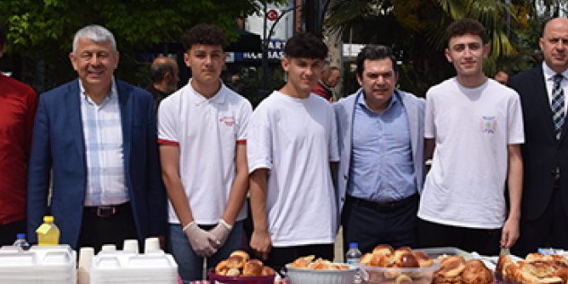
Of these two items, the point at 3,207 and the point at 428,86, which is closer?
the point at 3,207

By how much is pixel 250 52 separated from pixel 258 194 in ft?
49.5

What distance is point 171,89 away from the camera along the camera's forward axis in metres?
8.19

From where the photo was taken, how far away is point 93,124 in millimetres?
4206

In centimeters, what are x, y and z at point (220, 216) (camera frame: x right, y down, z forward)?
(-32, 38, 440)

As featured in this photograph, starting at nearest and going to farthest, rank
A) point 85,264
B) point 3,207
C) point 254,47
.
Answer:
1. point 85,264
2. point 3,207
3. point 254,47

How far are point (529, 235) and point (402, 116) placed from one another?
975 mm

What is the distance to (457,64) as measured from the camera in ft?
14.7

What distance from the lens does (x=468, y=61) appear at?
4.44 metres

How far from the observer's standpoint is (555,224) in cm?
471

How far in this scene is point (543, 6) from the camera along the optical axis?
2116 cm

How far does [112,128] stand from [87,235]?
0.53 meters

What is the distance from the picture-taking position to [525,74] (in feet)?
15.9

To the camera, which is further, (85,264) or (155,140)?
(155,140)

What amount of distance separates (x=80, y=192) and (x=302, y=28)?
23.7m

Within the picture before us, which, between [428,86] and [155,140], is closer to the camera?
[155,140]

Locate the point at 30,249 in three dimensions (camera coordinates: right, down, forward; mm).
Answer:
(-1026, 435, 3518)

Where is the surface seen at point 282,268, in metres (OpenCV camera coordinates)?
(-0.01, 0.65, 4.45)

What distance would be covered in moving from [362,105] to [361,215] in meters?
0.58

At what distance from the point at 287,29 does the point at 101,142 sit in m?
41.0

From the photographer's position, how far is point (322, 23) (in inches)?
824

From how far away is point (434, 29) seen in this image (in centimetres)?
1964

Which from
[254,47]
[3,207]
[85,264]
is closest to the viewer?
[85,264]
